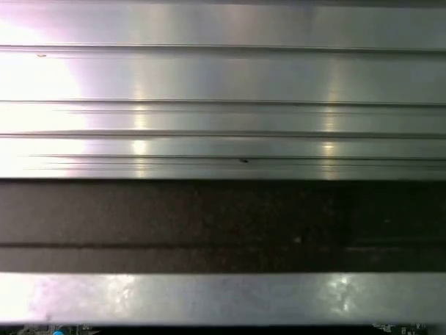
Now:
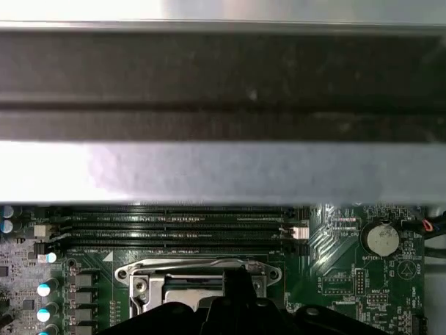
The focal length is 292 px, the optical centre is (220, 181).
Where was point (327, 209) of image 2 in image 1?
hidden
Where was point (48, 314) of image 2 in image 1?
out of view
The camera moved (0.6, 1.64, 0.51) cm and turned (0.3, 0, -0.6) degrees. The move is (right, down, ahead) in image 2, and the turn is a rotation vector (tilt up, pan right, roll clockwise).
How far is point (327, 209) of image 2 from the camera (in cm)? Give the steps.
In image 1: hidden, so can't triangulate
Depth by eye ≈ 18.2 cm
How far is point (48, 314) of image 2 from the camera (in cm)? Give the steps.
In image 1: out of view, so can't triangulate
Depth by eye ≈ 17.1 cm
